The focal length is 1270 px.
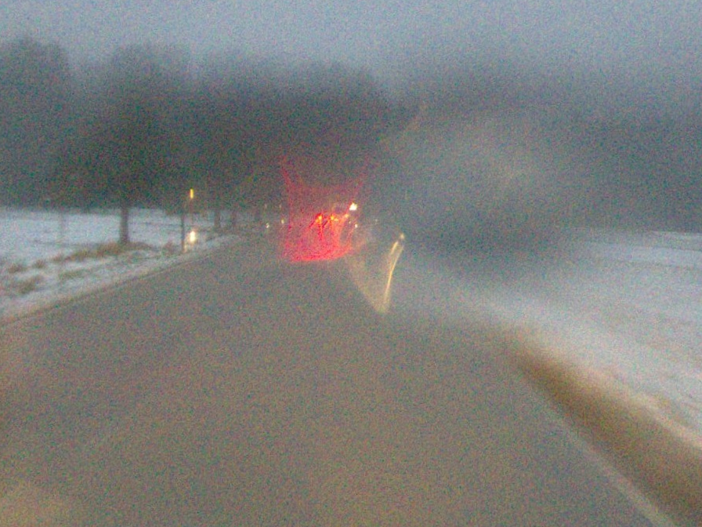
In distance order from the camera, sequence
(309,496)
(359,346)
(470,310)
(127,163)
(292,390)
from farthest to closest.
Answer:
1. (127,163)
2. (470,310)
3. (359,346)
4. (292,390)
5. (309,496)

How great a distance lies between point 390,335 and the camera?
52.9ft

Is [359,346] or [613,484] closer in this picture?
[613,484]

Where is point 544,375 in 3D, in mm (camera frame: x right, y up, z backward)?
(1864, -1024, -12180)

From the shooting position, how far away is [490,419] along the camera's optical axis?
965cm

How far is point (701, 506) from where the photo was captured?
6880 mm

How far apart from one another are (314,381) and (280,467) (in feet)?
14.0

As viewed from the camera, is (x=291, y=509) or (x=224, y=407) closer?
(x=291, y=509)

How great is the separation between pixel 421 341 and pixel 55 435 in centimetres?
698

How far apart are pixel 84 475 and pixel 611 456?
3.35 m

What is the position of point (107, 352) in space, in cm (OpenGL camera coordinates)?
(-280, -98, -1467)

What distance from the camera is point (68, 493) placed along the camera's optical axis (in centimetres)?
710

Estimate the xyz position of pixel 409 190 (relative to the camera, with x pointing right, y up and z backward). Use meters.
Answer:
(2.25, 2.69, -48.65)

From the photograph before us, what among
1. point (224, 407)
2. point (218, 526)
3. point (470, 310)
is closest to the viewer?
point (218, 526)

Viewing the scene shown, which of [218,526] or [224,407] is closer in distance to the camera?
[218,526]

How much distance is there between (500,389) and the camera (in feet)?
36.3

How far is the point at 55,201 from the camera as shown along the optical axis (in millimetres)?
28351

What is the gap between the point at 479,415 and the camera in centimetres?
974

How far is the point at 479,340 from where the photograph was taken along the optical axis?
1551cm

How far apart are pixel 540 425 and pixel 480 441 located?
0.86 meters

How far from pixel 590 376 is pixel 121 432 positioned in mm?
5088

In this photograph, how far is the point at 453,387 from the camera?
448 inches

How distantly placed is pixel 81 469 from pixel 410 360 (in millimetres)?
6217
